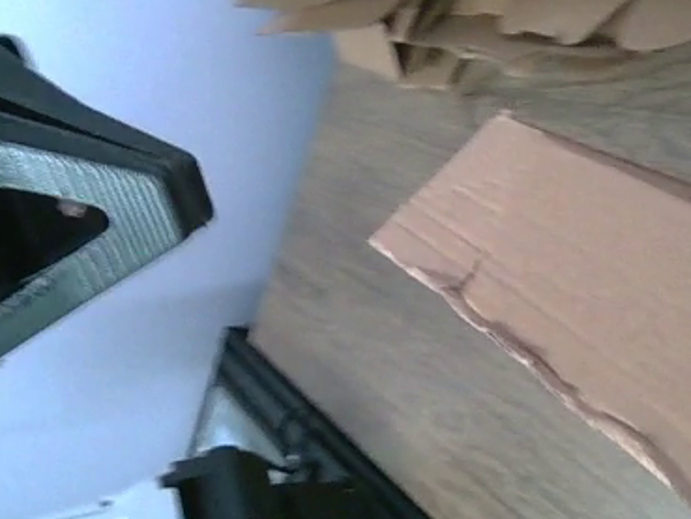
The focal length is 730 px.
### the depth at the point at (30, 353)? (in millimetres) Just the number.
720

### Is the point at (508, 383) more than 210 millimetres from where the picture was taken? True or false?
true

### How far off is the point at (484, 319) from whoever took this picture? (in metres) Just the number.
0.195

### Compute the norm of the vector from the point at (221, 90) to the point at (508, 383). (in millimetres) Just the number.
433

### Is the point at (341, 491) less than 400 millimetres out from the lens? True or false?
false

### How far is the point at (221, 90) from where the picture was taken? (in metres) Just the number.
0.738

